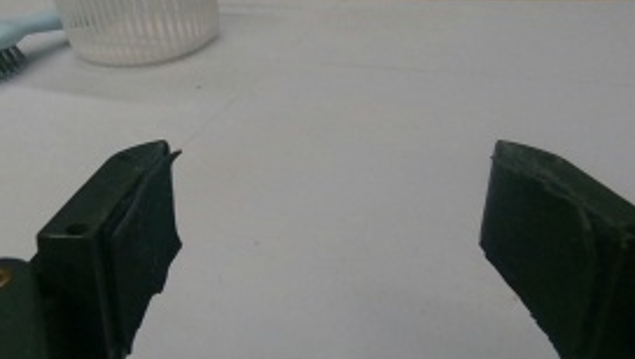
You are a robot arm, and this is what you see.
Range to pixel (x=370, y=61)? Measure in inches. 13.5 inches
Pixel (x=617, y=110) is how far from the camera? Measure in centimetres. 26.7 centimetres
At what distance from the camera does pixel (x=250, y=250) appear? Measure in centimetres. 20.5 centimetres
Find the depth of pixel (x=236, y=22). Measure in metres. 0.439 metres
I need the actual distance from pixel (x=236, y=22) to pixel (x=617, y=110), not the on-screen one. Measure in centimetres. 30.1 centimetres
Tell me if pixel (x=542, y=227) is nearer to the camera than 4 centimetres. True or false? False
